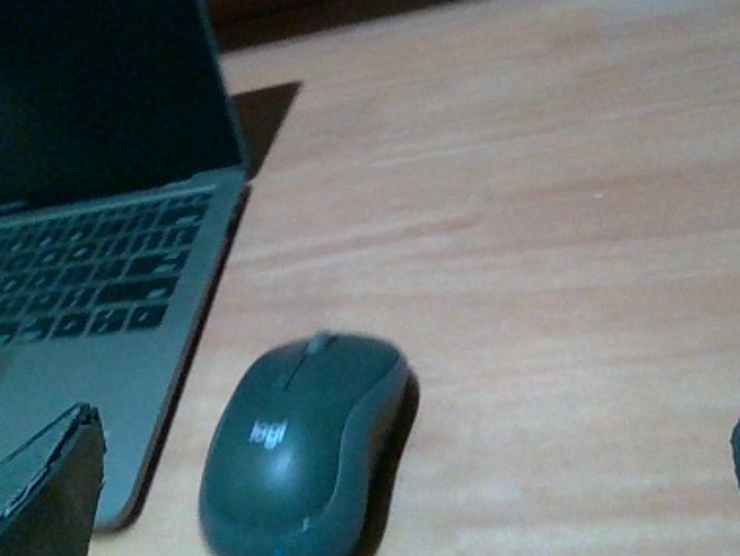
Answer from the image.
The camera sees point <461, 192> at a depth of 36.6 centimeters.
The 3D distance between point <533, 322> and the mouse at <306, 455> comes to 10.8 centimeters.
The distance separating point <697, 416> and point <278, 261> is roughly 19.3 centimeters.
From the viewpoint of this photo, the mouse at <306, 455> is 22.6 centimeters away.
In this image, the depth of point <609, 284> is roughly 29.6 centimeters.
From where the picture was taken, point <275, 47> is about 55.2 centimeters away.
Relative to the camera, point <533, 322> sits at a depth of 29.1 centimeters.
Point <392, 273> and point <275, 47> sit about 28.2 centimeters from each other.
